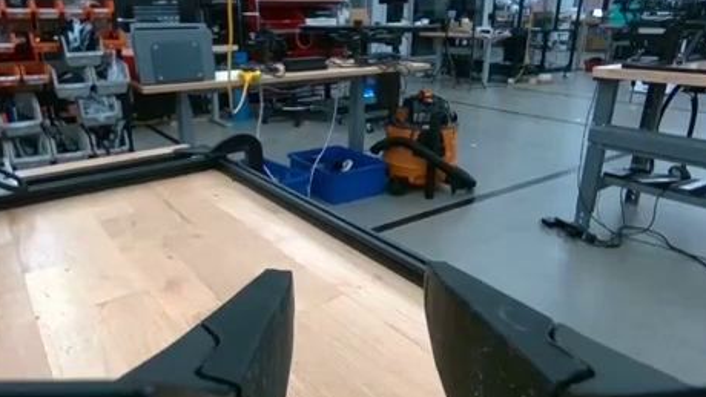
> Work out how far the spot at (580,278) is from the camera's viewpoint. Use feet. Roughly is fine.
7
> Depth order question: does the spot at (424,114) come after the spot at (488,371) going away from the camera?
Yes.
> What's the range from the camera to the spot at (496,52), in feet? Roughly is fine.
18
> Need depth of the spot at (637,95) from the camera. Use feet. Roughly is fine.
9
